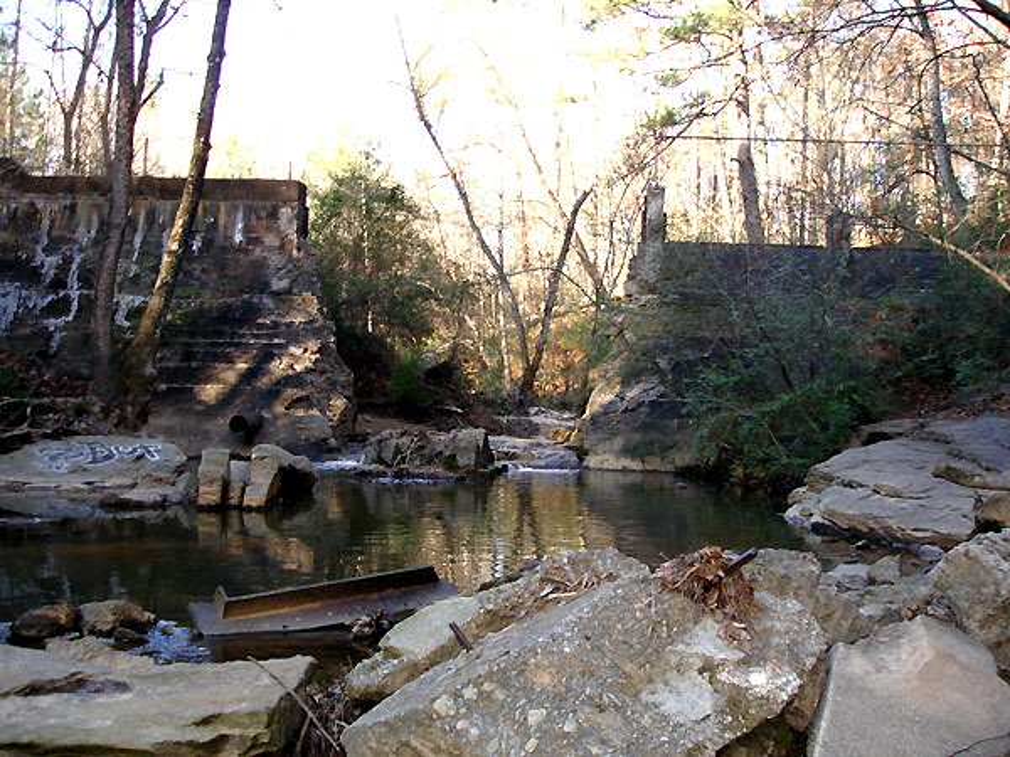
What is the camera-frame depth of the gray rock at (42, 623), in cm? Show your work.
Edges: (7, 636), (78, 616)
Actual size parallel to the image plane ≈ 39.0 cm
Size in pixels = √((78 − 7)² + (636 − 616)²) = 74 px
Focal length ≈ 990 px
Distance = focal length × actual size / size in pixels = 990 × 39.0 / 74 = 521.8 cm
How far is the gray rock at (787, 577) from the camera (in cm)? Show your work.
Edges: (749, 562), (820, 586)
Actual size parallel to the image plane ≈ 28.6 cm
Size in pixels = √((820 − 749)² + (586 − 562)²) = 75 px
Distance = focal length × actual size / size in pixels = 990 × 28.6 / 75 = 377.5 cm
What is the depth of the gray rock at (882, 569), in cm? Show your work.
Edges: (868, 571), (901, 571)
Actual size parallel to the image plane ≈ 19.3 cm
Size in pixels = 901 − 868 = 33 px
Distance = focal length × actual size / size in pixels = 990 × 19.3 / 33 = 579.0 cm
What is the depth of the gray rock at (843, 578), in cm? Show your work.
Edges: (823, 578), (868, 578)
Actual size parallel to the image plane ≈ 26.2 cm
Size in pixels = 868 − 823 = 45 px
Distance = focal length × actual size / size in pixels = 990 × 26.2 / 45 = 576.4 cm
